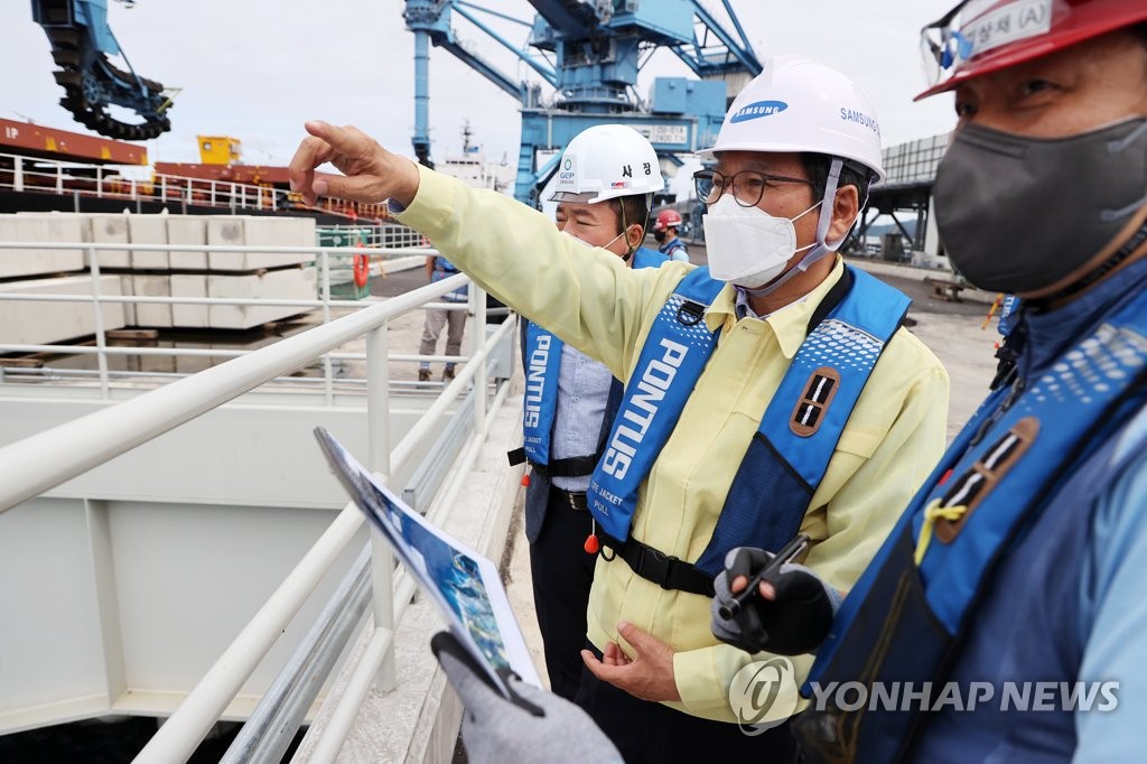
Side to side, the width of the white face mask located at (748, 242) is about 0.17 m.
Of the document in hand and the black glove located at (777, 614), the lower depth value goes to the document in hand.
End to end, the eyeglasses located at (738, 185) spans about 0.18 m.
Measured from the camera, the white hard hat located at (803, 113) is 1.24 m away.
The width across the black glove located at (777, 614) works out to 0.11 m.
